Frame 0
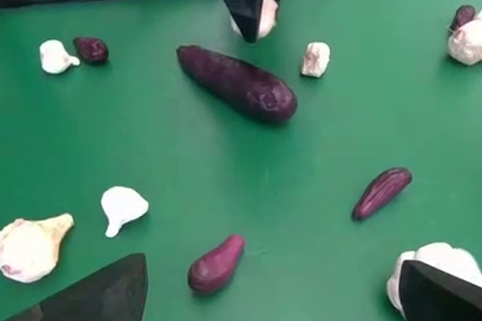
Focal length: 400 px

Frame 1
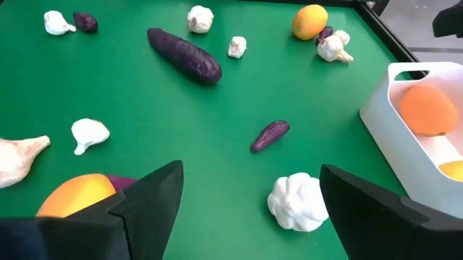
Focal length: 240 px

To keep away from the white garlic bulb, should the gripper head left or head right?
right

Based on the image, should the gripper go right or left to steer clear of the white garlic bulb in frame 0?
left

